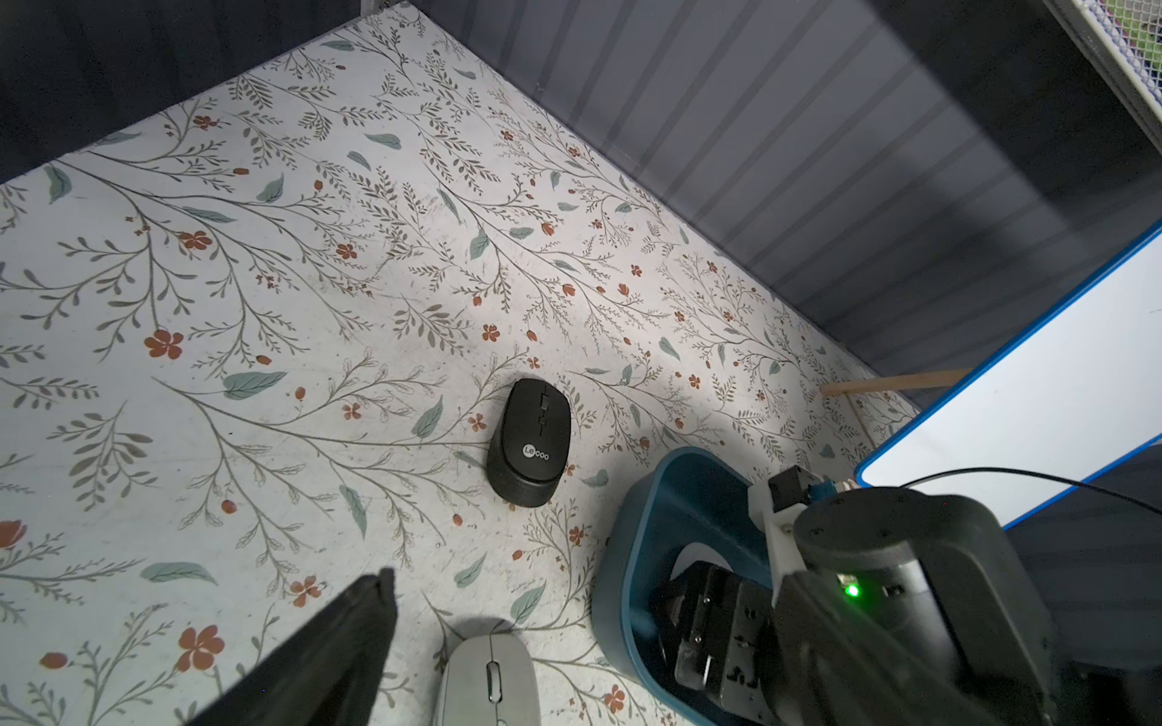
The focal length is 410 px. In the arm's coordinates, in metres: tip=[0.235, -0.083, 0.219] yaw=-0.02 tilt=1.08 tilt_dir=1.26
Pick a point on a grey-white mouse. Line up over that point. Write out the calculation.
Grey-white mouse: pixel (490, 679)
Where the gripper would land: (423, 611)
Error right in the picture ≈ 0.038 m
Error up in the picture ≈ -0.032 m
Picture right, in the arm's axes = (cos(yaw), sin(yaw)) = (cos(-0.02), sin(-0.02)) = (1.000, -0.020)
Picture up, in the arm's axes = (-sin(yaw), cos(yaw)) = (0.020, 1.000)
Move = error right * picture right + error up * picture up = 0.038 * (1.000, -0.020) + (-0.032) * (0.020, 1.000) = (0.037, -0.033) m
New position = tip + move = (0.235, -0.083) + (0.037, -0.033) = (0.272, -0.116) m
Length of the move = sqrt(0.037^2 + (-0.033)^2) = 0.050 m
Lined up to begin with (within 0.02 m)? 0.050 >= 0.02, so no
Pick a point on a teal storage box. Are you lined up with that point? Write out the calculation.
Teal storage box: pixel (684, 505)
Where the gripper would land: (423, 611)
Error right in the picture ≈ 0.217 m
Error up in the picture ≈ 0.080 m
Picture right, in the arm's axes = (cos(yaw), sin(yaw)) = (cos(-0.02), sin(-0.02)) = (1.000, -0.020)
Picture up, in the arm's axes = (-sin(yaw), cos(yaw)) = (0.020, 1.000)
Move = error right * picture right + error up * picture up = 0.217 * (1.000, -0.020) + 0.080 * (0.020, 1.000) = (0.219, 0.076) m
New position = tip + move = (0.235, -0.083) + (0.219, 0.076) = (0.454, -0.007) m
Length of the move = sqrt(0.219^2 + 0.076^2) = 0.232 m
Lined up (within 0.02 m)? 0.232 >= 0.02, so no
